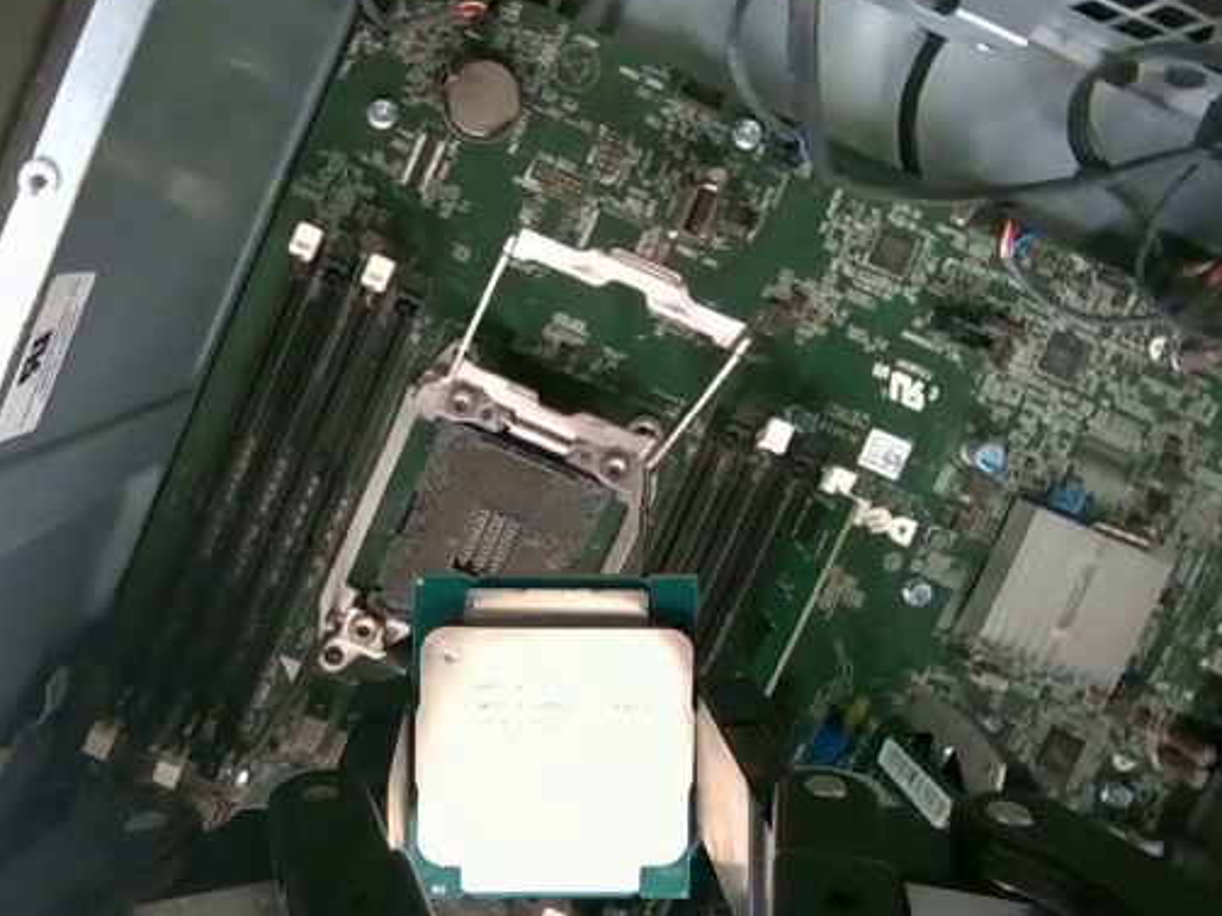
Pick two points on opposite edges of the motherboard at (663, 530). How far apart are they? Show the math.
True size ≈ 31.2 cm
Edges: (222, 341), (1211, 765)
Size in the image = √((1211 - 222)² + (765 - 341)²) = 1076 px
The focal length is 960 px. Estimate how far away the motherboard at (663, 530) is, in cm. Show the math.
Depth = focal length × true size / size in the image = 960 × 31.2 / 1076 = 27.8 cm
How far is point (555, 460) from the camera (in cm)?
27.2
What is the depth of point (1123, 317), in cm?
26.8
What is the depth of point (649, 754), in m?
0.145
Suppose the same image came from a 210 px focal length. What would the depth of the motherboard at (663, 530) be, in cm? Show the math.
Depth = focal length × true size / size in the image = 210 × 31.2 / 1076 = 6.1 cm
